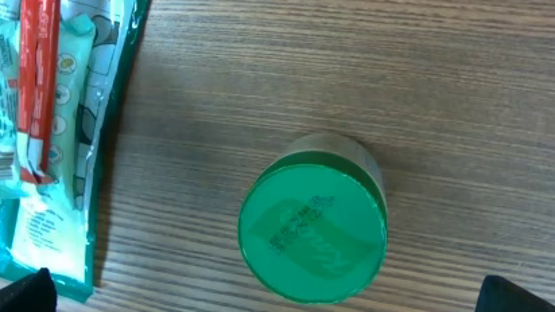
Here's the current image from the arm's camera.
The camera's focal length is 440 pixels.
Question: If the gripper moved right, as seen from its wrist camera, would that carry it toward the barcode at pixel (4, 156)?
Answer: No.

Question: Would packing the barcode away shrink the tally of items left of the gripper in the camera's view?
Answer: Yes.

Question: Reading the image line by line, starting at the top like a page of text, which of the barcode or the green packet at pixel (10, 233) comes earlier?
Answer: The barcode.

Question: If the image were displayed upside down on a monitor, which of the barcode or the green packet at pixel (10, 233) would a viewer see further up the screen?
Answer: The green packet.

